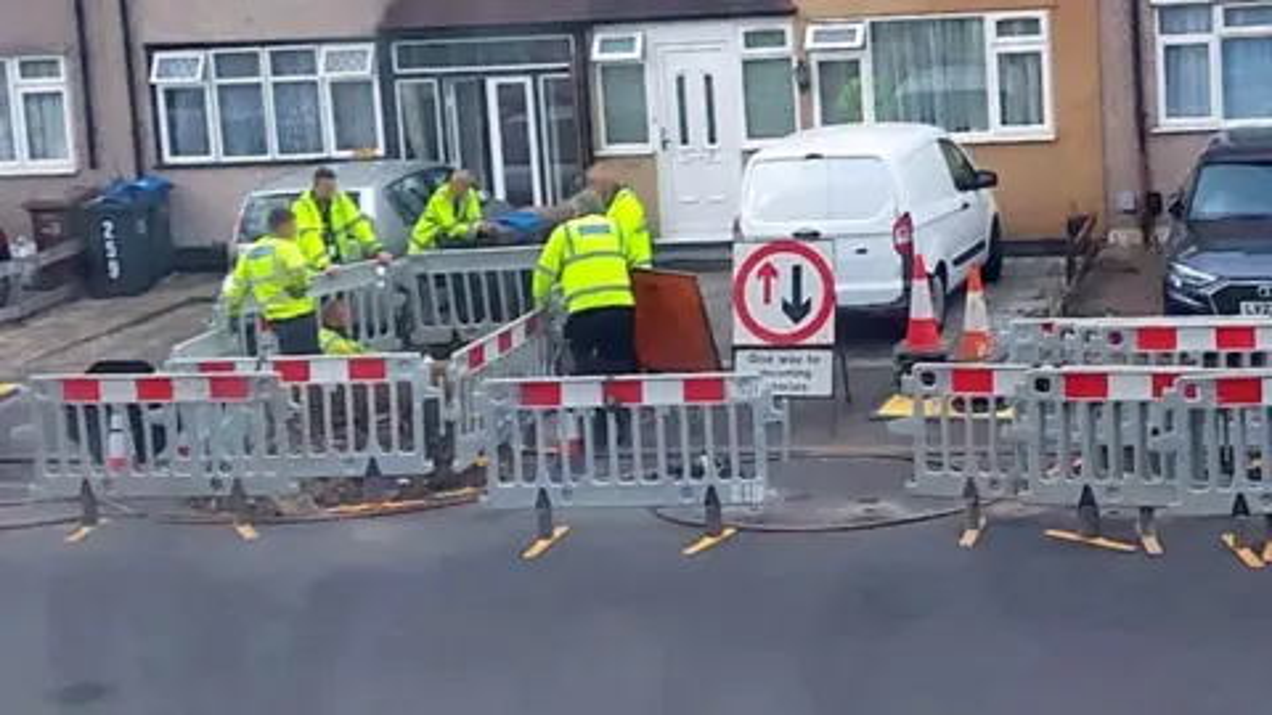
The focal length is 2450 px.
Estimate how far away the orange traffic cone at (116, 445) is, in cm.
1418.8
